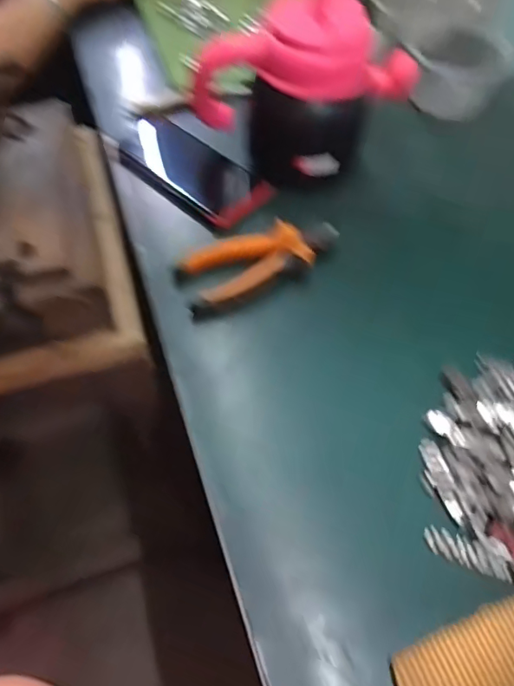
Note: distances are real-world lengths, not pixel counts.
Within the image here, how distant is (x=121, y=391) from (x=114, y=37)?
0.638 meters

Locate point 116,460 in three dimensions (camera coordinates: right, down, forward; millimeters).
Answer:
(-293, 246, 1075)

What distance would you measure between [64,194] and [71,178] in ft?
0.094

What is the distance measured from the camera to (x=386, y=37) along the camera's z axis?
25.14 inches

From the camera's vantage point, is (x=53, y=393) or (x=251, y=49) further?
(x=53, y=393)

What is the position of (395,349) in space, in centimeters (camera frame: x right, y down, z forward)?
(19.4, 1.0, 72.3)

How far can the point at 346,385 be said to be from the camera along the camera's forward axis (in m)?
0.743

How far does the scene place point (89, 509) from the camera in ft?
3.507

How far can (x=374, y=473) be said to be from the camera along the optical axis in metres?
0.739

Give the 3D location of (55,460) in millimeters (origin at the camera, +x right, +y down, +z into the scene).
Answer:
(-419, 243, 1070)

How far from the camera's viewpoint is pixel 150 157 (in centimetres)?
197.9

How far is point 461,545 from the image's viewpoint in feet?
1.138

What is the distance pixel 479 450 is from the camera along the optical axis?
0.360 metres

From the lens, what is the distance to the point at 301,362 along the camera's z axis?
0.747m

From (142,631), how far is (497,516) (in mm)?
800

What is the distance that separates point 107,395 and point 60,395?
0.093 metres

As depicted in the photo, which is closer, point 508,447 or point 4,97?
point 508,447

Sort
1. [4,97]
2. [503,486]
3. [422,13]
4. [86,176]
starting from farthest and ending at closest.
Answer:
[422,13], [86,176], [4,97], [503,486]

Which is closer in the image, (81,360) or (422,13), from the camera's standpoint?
(81,360)

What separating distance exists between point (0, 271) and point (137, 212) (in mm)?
162

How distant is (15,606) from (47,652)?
0.097m

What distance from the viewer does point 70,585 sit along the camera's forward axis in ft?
3.011

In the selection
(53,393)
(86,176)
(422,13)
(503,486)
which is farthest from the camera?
(53,393)
